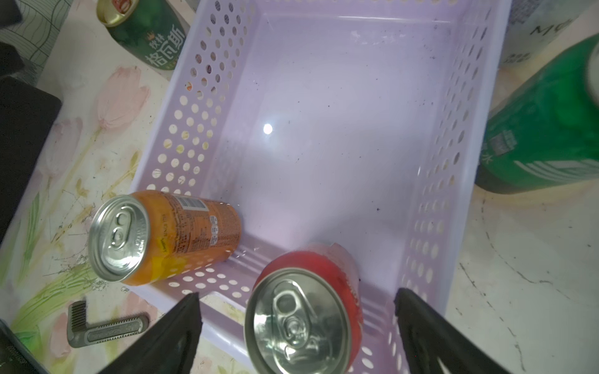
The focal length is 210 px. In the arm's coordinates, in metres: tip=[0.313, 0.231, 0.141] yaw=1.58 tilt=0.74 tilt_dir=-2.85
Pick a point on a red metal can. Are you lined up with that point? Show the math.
Red metal can: at (304, 317)
Where the gripper would land, going straight down: (302, 296)
Error right in the picture ≈ 0.001 m
Error up in the picture ≈ -0.009 m
Picture right, in the arm's axes = (cos(yaw), sin(yaw)) = (cos(1.58), sin(1.58)) = (-0.009, 1.000)
Picture up, in the arm's axes = (-sin(yaw), cos(yaw)) = (-1.000, -0.009)
Move = error right × picture right + error up × picture up = 0.001 × (-0.009, 1.000) + (-0.009) × (-1.000, -0.009) = (0.009, 0.001) m
Target = tip + move = (0.313, 0.231) + (0.009, 0.001) = (0.322, 0.232) m
Distance to move = √(0.009² + 0.001²) = 0.009 m
Lined up (within 0.02 m)? 0.009 < 0.02, so yes
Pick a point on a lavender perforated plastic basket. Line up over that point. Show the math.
Lavender perforated plastic basket: at (323, 113)
Where the gripper would land, going straight down: (302, 296)
Error right in the picture ≈ 0.000 m
Error up in the picture ≈ 0.158 m
Picture right, in the arm's axes = (cos(yaw), sin(yaw)) = (cos(1.58), sin(1.58)) = (-0.009, 1.000)
Picture up, in the arm's axes = (-sin(yaw), cos(yaw)) = (-1.000, -0.009)
Move = error right × picture right + error up × picture up = 0.000 × (-0.009, 1.000) + 0.158 × (-1.000, -0.009) = (-0.158, -0.001) m
Target = tip + move = (0.313, 0.231) + (-0.158, -0.001) = (0.155, 0.230) m
Distance to move = √((-0.158)² + (-0.001)²) = 0.158 m
Lined up before moving (within 0.02 m)? 0.158 ≥ 0.02, so no
